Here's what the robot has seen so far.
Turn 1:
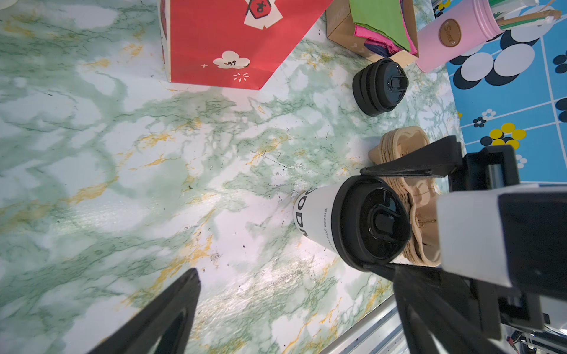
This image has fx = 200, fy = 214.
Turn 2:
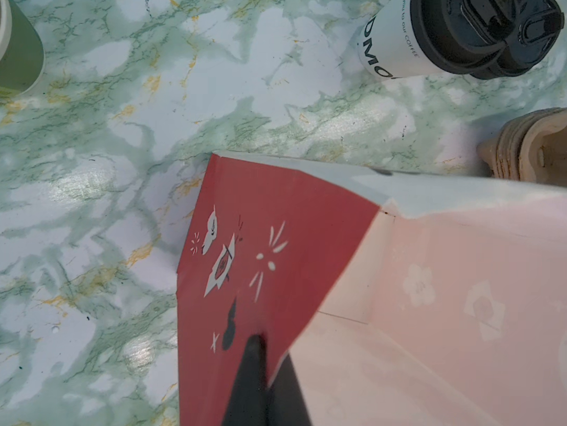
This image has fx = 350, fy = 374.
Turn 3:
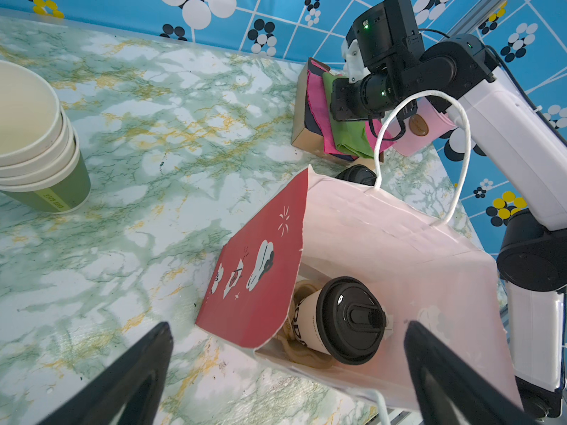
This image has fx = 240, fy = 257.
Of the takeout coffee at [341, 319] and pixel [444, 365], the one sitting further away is the takeout coffee at [341, 319].
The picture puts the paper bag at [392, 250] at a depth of 26.9 centimetres.
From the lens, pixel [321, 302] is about 28.2 centimetres away.
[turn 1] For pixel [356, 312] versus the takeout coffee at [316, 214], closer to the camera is the takeout coffee at [316, 214].
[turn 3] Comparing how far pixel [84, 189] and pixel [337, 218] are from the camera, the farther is pixel [84, 189].
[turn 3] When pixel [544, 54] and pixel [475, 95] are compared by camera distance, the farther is pixel [544, 54].
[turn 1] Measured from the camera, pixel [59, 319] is 15.9 centimetres away.
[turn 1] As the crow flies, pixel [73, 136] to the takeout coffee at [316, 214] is 23.5 centimetres.
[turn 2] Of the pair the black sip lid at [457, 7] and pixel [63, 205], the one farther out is pixel [63, 205].
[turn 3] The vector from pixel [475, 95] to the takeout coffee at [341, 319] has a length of 27.6 centimetres.
